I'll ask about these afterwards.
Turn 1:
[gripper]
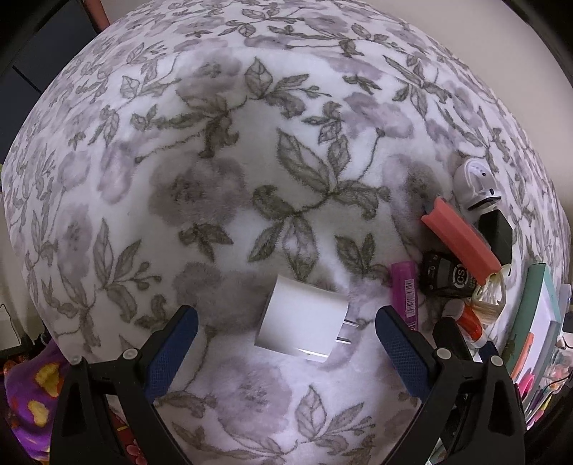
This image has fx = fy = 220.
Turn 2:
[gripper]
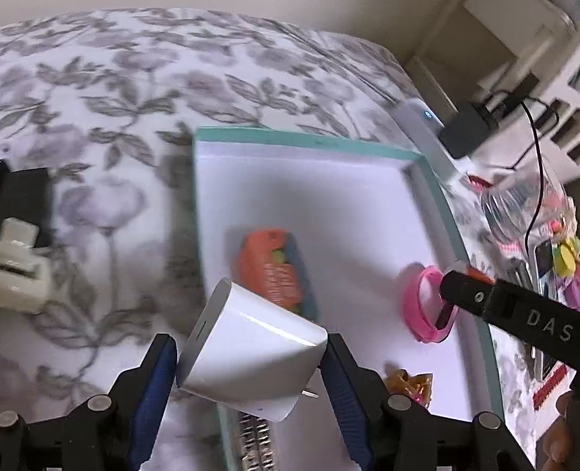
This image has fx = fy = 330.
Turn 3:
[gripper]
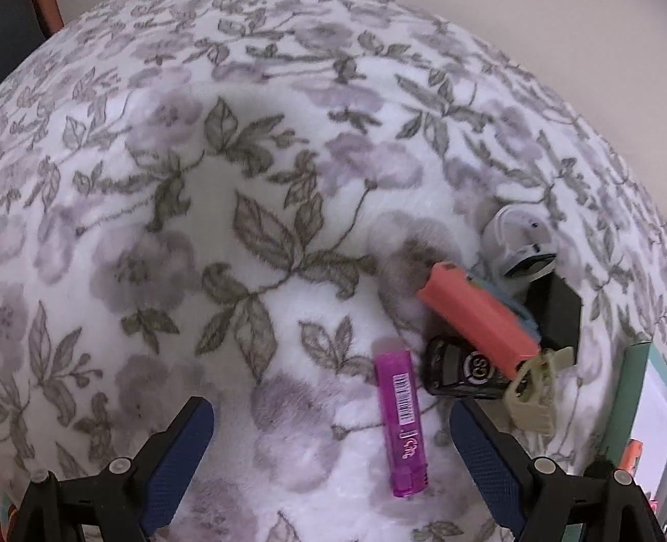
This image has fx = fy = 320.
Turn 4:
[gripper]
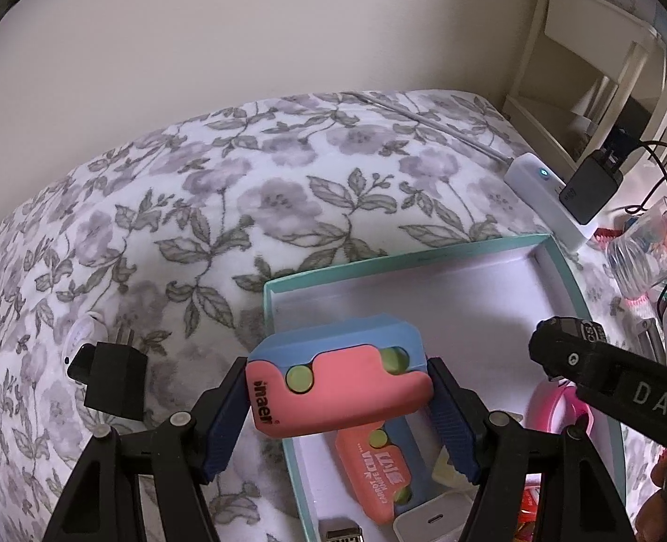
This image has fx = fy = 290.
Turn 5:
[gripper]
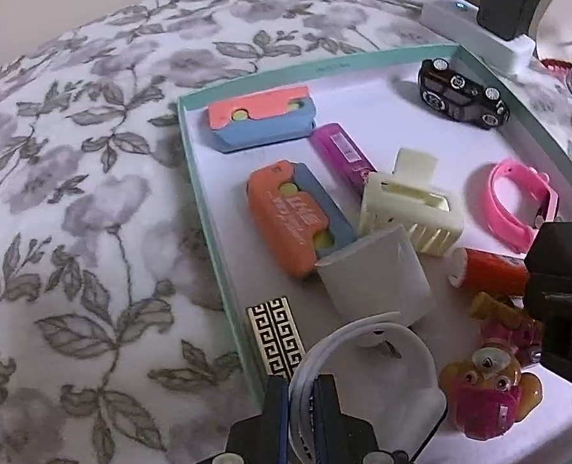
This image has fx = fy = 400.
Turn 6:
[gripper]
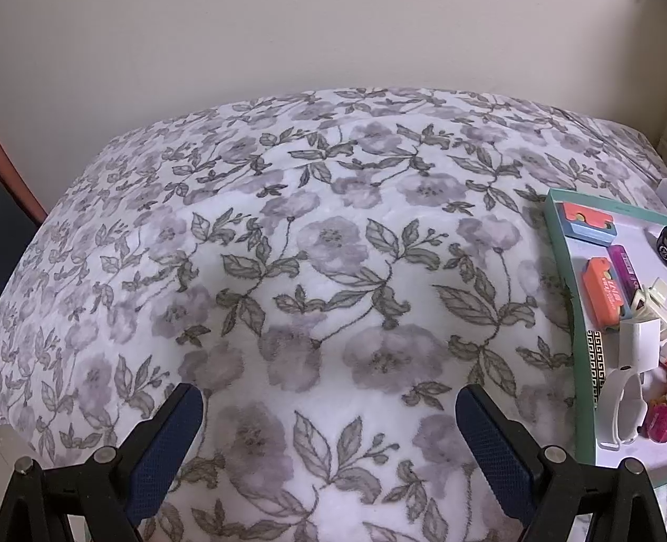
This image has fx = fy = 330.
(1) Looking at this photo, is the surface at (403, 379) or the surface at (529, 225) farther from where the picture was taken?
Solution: The surface at (529, 225).
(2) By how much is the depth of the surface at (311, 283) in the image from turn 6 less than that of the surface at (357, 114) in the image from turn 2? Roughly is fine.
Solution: 6 centimeters.
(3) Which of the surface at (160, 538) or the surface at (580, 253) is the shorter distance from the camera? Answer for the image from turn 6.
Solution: The surface at (160, 538).
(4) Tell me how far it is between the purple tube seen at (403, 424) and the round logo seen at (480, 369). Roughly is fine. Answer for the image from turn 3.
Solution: About 5 centimeters.
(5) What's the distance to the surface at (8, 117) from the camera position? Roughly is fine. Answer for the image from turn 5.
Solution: About 32 centimeters.
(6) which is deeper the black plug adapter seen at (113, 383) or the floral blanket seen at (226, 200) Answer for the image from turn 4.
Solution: The floral blanket.
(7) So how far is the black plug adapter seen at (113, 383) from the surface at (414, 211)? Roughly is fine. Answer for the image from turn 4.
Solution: About 27 centimeters.
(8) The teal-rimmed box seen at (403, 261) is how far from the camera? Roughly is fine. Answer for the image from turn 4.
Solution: About 18 centimeters.
